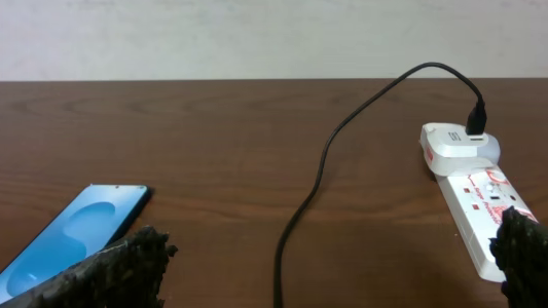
For the fingers to line up with the phone at pixel (93, 223), the hand should shift twenty-one centimetres left.
The black plug at pixel (477, 120) is positioned to the gripper's right.
To grasp the white adapter at pixel (461, 155), the jaws have to slide right.
In this image, the depth of the phone at pixel (93, 223) is roughly thirty-one centimetres.
